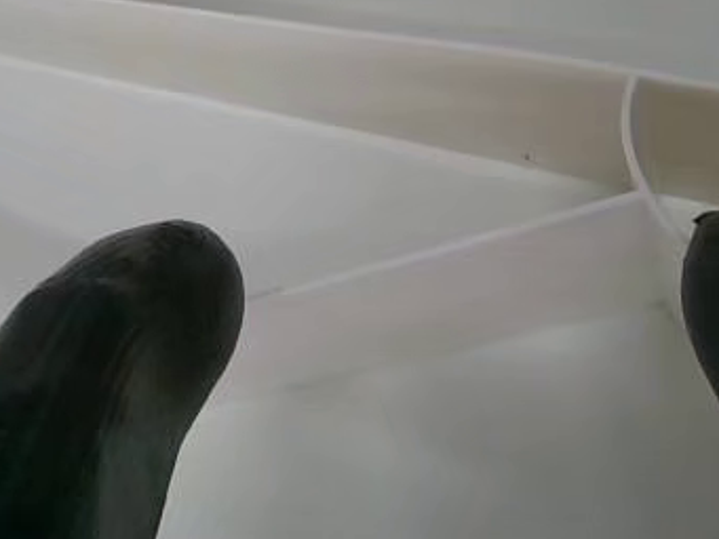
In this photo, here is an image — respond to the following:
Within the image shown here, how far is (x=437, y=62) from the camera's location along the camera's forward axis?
169mm

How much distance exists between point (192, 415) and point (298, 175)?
0.326ft

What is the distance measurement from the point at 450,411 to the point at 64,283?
0.291ft

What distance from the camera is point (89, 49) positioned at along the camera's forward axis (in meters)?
0.22

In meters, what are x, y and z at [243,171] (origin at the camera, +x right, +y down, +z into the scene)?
(-0.026, -0.022, 0.196)

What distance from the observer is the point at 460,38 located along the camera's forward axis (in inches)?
7.18

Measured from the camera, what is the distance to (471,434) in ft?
0.48

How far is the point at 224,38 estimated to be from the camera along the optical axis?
196mm

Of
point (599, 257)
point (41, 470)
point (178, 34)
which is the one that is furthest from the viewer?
point (178, 34)

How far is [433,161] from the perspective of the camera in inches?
6.92

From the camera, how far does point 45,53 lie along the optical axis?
233 mm

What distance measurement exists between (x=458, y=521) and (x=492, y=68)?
8.2cm

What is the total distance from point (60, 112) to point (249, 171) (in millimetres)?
67

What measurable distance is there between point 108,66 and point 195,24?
0.04 metres

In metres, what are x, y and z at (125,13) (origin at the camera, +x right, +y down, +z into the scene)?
(-0.058, -0.064, 0.211)

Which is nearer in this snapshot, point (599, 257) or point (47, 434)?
point (47, 434)

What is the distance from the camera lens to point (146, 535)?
82 mm

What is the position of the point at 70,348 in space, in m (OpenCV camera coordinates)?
(-0.022, 0.006, 0.068)

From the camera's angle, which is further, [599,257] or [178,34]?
[178,34]

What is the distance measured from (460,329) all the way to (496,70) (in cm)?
5.1

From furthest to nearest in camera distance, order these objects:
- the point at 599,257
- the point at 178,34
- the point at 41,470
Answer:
the point at 178,34 > the point at 599,257 > the point at 41,470

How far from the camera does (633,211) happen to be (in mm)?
133

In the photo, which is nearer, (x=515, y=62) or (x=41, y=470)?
(x=41, y=470)
